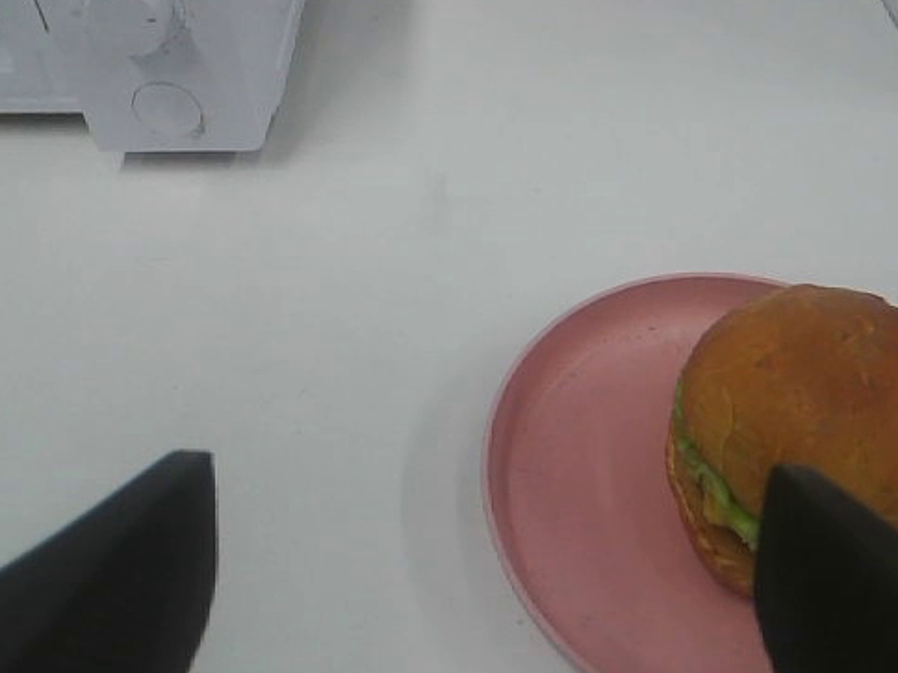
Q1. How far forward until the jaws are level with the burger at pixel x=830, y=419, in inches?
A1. 6.1 inches

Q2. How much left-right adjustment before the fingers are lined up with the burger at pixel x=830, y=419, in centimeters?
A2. 10.0 centimeters to the right

